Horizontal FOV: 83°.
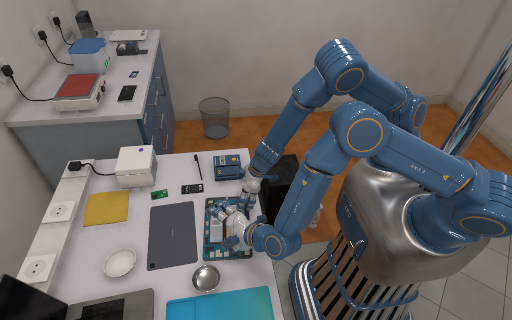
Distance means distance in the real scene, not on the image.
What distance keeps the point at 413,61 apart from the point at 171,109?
7.210 feet

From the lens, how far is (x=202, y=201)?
1048 millimetres

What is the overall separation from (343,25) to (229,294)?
7.323ft

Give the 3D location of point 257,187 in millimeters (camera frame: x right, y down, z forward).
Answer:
(5, 87, 912)

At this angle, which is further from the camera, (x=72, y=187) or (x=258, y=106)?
(x=258, y=106)

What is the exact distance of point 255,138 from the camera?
252.2 cm

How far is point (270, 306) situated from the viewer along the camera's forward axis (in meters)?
0.789

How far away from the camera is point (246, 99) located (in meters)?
2.643

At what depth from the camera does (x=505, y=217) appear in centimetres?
55.3

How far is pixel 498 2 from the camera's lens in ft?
7.838

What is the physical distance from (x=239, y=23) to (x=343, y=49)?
178.3 cm

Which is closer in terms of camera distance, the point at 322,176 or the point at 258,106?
the point at 322,176

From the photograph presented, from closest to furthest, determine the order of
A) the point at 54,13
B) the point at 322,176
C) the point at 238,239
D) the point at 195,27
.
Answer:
the point at 322,176
the point at 238,239
the point at 54,13
the point at 195,27

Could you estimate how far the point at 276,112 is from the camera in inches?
109.36

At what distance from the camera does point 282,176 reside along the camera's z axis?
1.620 meters

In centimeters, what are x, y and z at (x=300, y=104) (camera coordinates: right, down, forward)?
(10.6, -13.2, 68.7)

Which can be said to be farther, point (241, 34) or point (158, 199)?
point (241, 34)

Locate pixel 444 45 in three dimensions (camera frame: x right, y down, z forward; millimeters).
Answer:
(1683, -1022, 2584)

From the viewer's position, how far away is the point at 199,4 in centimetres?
205.1

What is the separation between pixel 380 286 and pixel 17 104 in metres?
1.657

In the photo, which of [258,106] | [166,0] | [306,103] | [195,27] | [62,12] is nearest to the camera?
[306,103]

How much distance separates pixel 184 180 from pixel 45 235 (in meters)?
0.464

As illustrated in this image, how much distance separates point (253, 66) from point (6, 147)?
1757mm
